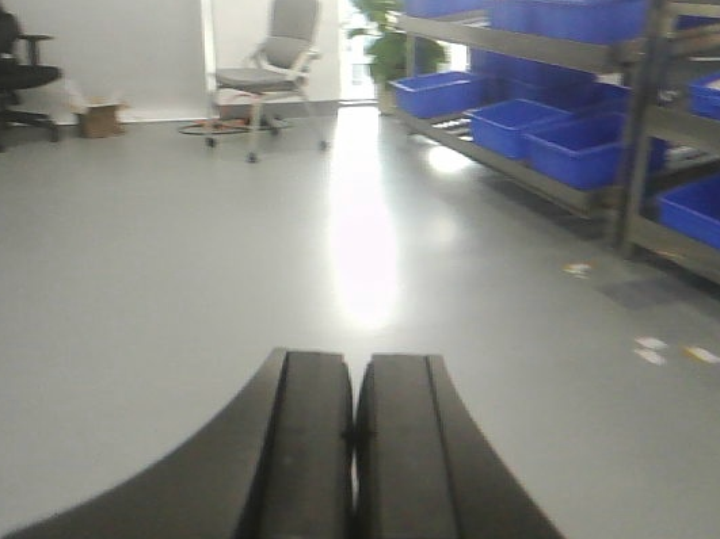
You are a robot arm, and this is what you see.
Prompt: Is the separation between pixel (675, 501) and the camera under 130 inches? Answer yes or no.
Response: yes

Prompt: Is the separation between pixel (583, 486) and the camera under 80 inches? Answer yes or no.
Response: yes

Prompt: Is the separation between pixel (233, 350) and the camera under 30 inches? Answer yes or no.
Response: no

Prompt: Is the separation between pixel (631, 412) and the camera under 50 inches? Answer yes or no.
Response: no

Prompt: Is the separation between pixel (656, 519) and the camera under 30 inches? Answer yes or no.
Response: no

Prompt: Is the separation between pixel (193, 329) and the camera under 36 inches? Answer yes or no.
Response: no

